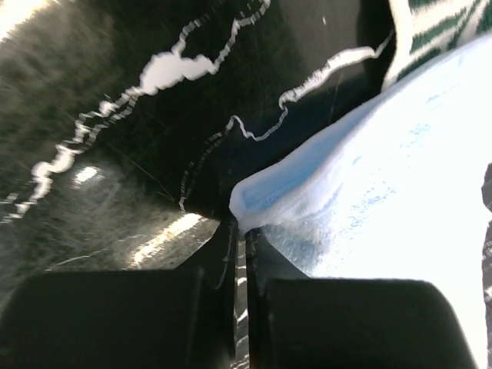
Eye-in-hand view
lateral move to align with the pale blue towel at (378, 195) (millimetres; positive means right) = +74
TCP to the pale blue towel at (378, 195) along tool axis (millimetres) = 22
